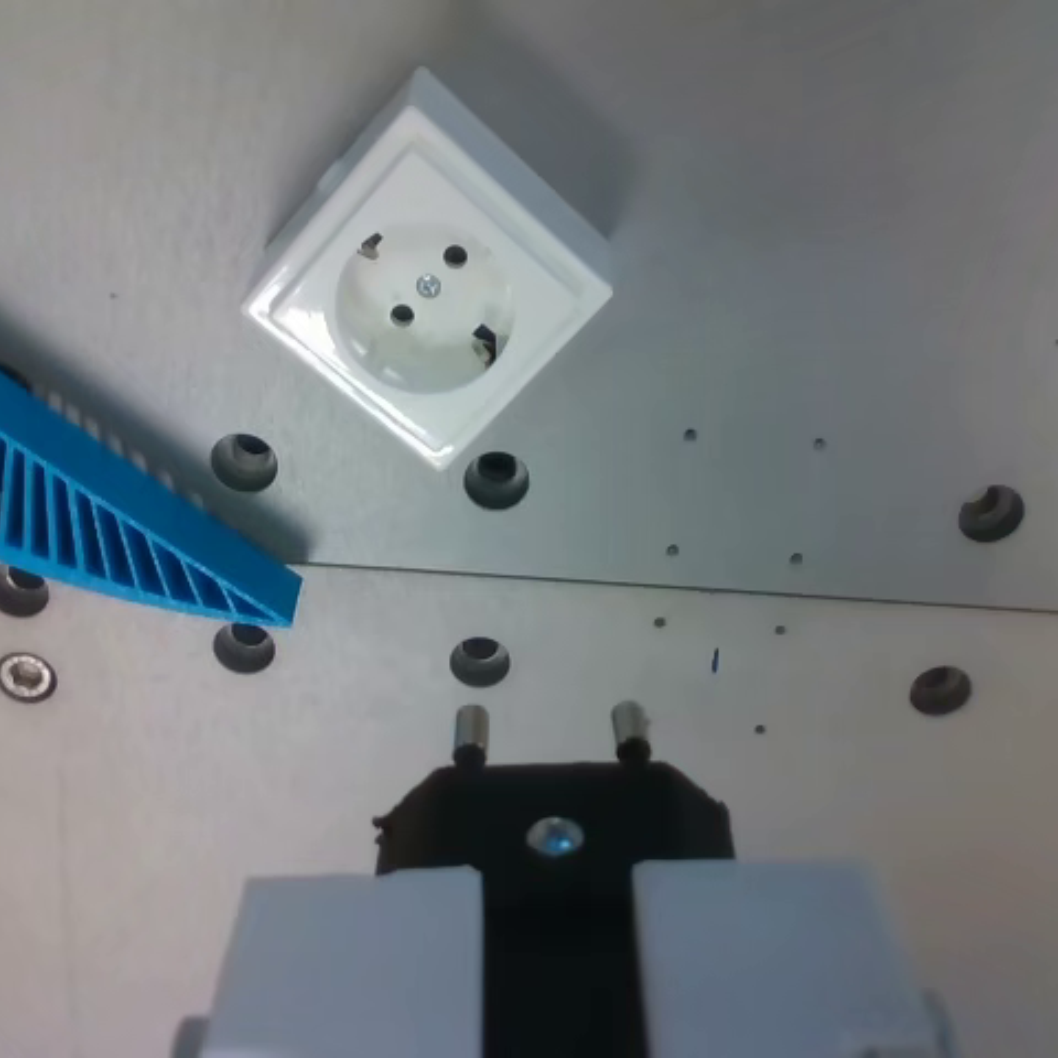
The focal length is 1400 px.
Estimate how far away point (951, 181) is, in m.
0.343
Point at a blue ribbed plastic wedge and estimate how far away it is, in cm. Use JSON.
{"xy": [82, 519], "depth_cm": 35.1}
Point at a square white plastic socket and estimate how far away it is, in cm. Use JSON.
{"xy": [435, 270], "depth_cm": 31.4}
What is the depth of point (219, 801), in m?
0.431
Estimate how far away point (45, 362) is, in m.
0.361
